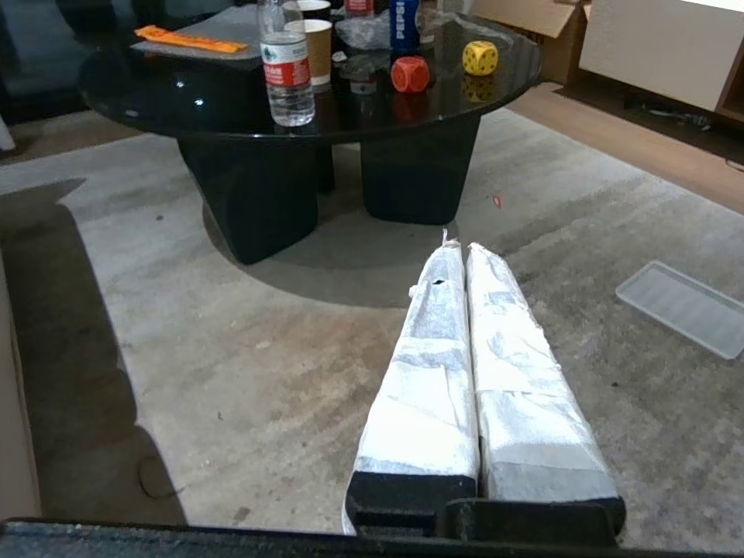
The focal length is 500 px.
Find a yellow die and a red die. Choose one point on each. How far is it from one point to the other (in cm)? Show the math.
Yellow die: pixel (481, 51), depth ≈ 93.5 cm
Red die: pixel (409, 72), depth ≈ 85.8 cm
Gap in the image plane ≈ 15.4 cm
Depth gap = 93.5 - 85.8 = 7.7 cm
Total distance = √(gap in the image plane² + depth gap²) = √(15.4² + 7.7²) = 17.2 cm
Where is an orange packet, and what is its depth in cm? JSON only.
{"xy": [157, 36], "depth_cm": 111.1}
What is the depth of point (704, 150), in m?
1.732
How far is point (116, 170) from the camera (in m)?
1.571
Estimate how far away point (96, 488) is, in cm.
78.2
